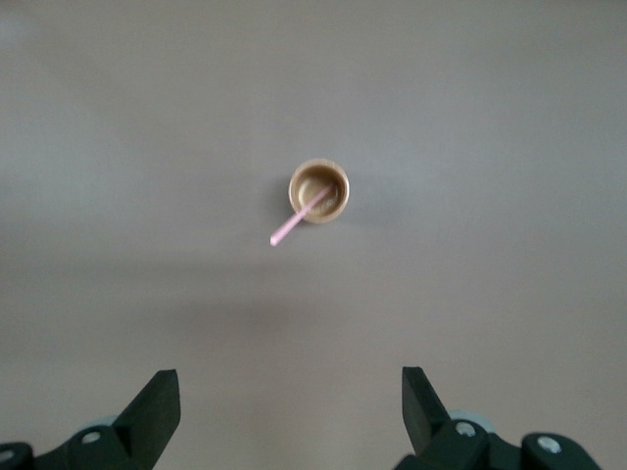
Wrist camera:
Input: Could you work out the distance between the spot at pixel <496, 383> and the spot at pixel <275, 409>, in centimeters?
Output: Just about 37.7 cm.
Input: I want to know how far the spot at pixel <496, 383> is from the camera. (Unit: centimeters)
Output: The camera is 63.6 cm from the spot at pixel <496, 383>.
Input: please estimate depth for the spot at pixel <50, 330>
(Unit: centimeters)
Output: I'd say 64.6 cm.
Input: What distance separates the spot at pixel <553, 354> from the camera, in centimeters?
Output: Estimated at 63.0 cm.
